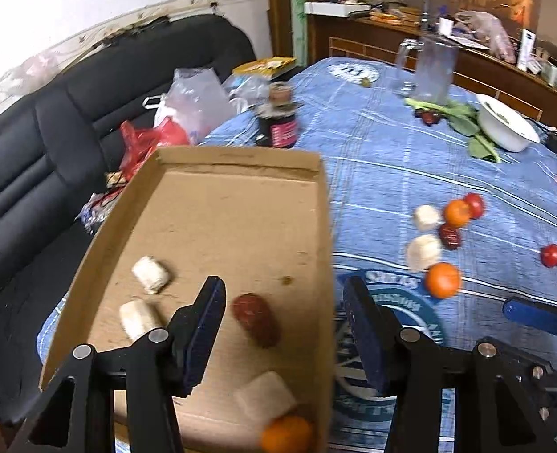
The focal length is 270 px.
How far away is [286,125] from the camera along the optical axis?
0.347m

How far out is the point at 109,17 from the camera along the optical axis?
75.7 cm

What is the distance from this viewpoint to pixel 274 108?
0.348 meters

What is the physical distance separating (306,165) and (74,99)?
3.062 feet

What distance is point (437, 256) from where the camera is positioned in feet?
0.725

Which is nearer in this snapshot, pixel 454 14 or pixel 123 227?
pixel 123 227

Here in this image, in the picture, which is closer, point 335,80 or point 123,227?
point 123,227

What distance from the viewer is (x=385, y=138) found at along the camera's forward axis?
381mm

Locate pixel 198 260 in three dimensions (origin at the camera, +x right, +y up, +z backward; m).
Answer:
(-0.073, -0.032, -0.245)

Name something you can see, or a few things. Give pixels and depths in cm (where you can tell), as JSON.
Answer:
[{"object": "white bowl", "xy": [505, 122]}, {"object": "orange", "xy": [286, 436], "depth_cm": 13.2}, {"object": "blue checked cloth", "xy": [387, 169], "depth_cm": 32.3}, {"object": "glass pitcher", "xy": [433, 71]}, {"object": "dark jar", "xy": [277, 122], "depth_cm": 34.1}, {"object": "red date", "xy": [254, 319], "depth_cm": 18.7}]

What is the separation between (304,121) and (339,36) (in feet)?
3.071

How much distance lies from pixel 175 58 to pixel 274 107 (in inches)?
35.05

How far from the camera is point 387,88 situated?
510 mm

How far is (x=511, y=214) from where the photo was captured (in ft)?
0.867

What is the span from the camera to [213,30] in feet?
3.265

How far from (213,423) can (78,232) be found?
86.6 cm

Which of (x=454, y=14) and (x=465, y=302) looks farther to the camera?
(x=454, y=14)

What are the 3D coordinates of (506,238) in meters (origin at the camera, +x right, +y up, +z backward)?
(0.277, -0.020, -0.250)
